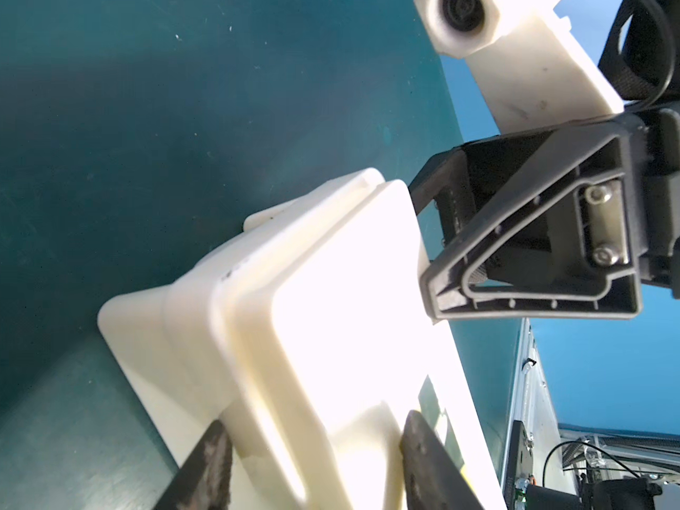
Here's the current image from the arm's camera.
- Determine the lateral and vertical displacement of the end effector required to align it with the dispenser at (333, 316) in the gripper frame. Answer in centimetres.
- Right 0.5 cm; up 2.9 cm.
